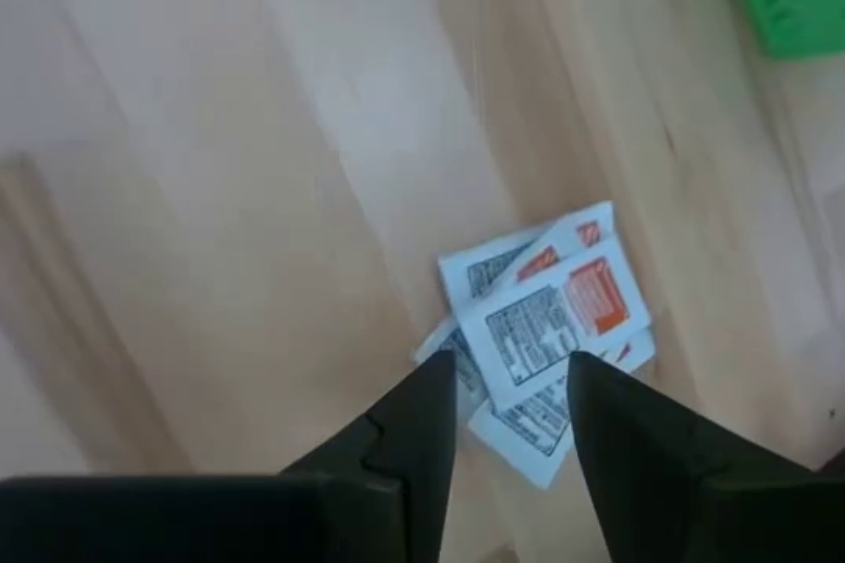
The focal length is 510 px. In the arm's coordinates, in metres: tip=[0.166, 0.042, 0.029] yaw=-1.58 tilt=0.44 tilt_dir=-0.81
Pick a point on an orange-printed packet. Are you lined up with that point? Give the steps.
Orange-printed packet: pixel (570, 310)
Spot straight below the gripper: (446, 331)
Offset right in the image ≈ 0.043 m
Offset up in the image ≈ 0.004 m
Image right, in the arm's axes = (cos(yaw), sin(yaw)) = (cos(-1.58), sin(-1.58)) = (-0.009, -1.000)
Image up, in the arm's axes = (-sin(yaw), cos(yaw)) = (1.000, -0.009)
Move = offset right * image right + offset up * image up = 0.043 * (-0.009, -1.000) + 0.004 * (1.000, -0.009) = (0.004, -0.043) m
New position = tip + move = (0.166, 0.042) + (0.004, -0.043) = (0.170, -0.001) m
Length of the move = sqrt(0.004^2 + (-0.043)^2) = 0.043 m
Lined up (within 0.02 m)? 0.043 >= 0.02, so no
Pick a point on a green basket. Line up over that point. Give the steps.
Green basket: pixel (806, 28)
Spot straight below the gripper: (446, 331)
Offset right in the image ≈ 0.125 m
Offset up in the image ≈ 0.101 m
Image right, in the arm's axes = (cos(yaw), sin(yaw)) = (cos(-1.58), sin(-1.58)) = (-0.009, -1.000)
Image up, in the arm's axes = (-sin(yaw), cos(yaw)) = (1.000, -0.009)
Move = offset right * image right + offset up * image up = 0.125 * (-0.009, -1.000) + 0.101 * (1.000, -0.009) = (0.100, -0.126) m
New position = tip + move = (0.166, 0.042) + (0.100, -0.126) = (0.266, -0.084) m
Length of the move = sqrt(0.100^2 + (-0.126)^2) = 0.161 m
Lined up before the move (within 0.02 m)? 0.161 >= 0.02, so no
